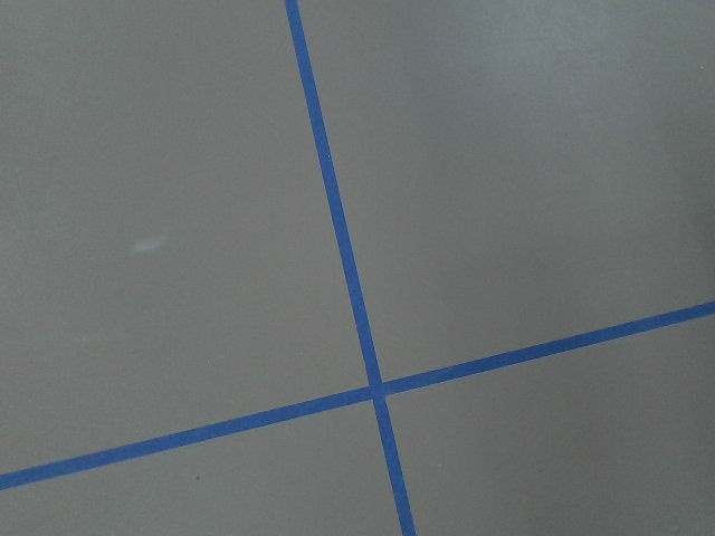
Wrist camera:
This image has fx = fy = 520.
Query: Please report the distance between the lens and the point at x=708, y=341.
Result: 42.5cm.
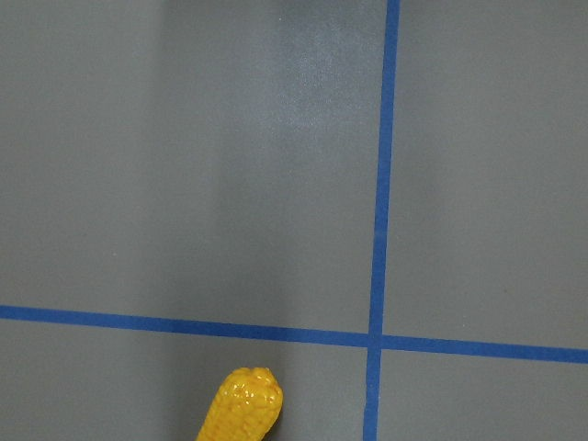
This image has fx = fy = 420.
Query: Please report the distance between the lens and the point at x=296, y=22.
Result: 33.6cm.
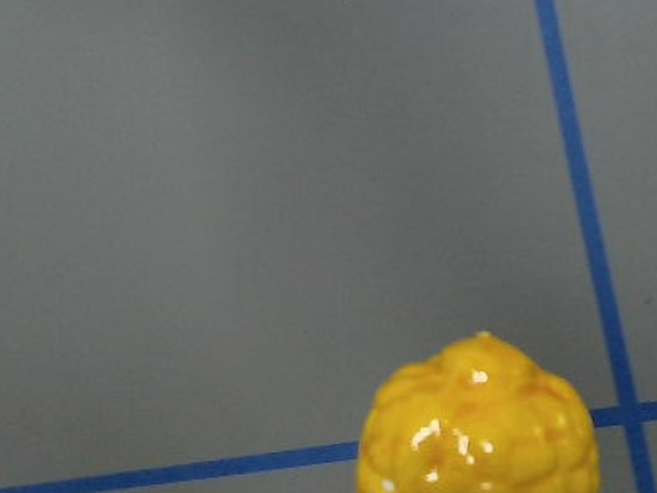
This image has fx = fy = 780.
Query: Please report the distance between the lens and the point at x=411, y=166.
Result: 43.1cm.
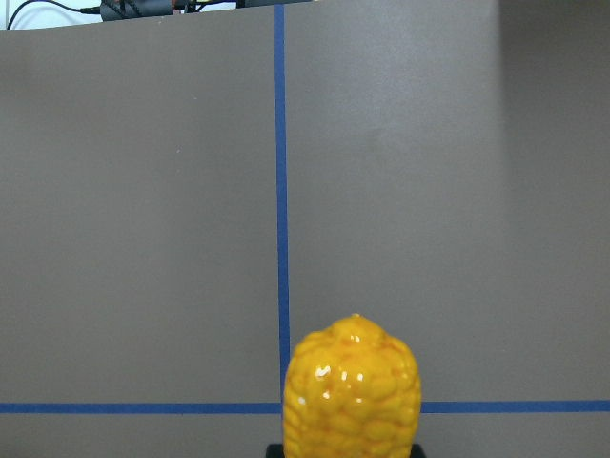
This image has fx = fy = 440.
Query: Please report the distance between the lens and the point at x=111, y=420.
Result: 43.2cm.
